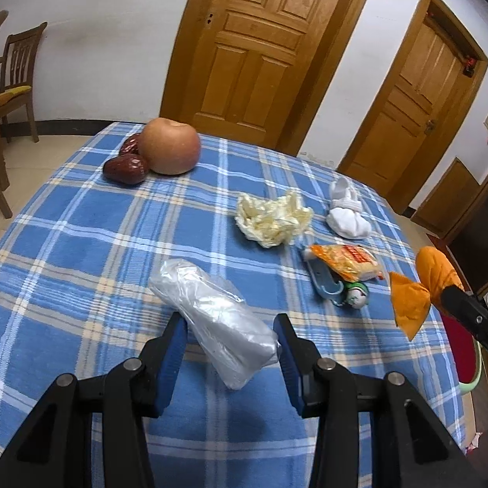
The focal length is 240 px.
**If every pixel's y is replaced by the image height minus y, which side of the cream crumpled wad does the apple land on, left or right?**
Left

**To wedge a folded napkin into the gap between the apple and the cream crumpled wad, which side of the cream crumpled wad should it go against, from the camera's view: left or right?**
Left

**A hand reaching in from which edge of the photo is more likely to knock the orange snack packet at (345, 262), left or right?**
Right

